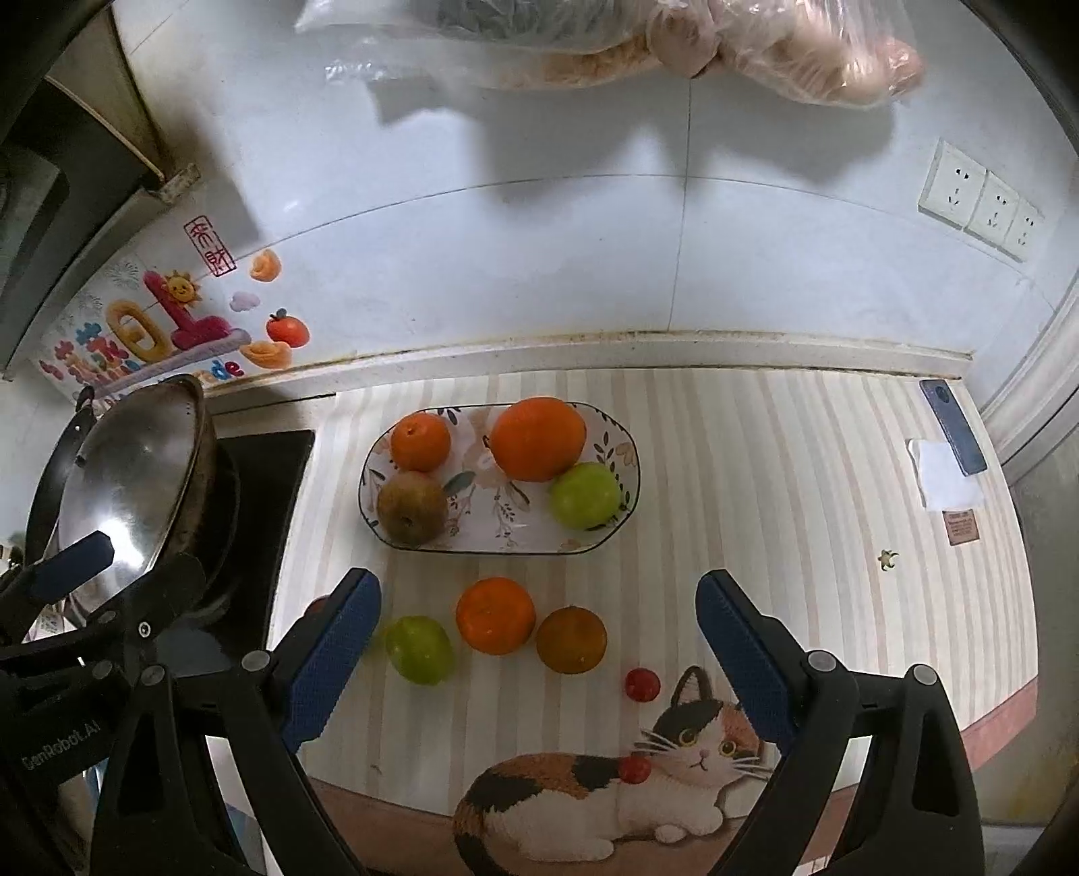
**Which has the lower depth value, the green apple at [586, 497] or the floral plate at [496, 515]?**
the green apple

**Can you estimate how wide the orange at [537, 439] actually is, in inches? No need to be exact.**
approx. 3 in

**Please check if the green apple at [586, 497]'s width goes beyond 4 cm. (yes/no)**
yes

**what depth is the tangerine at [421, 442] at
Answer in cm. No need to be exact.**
approx. 39 cm

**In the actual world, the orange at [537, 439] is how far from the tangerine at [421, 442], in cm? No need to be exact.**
approx. 12 cm

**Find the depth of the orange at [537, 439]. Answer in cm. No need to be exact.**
approx. 35 cm

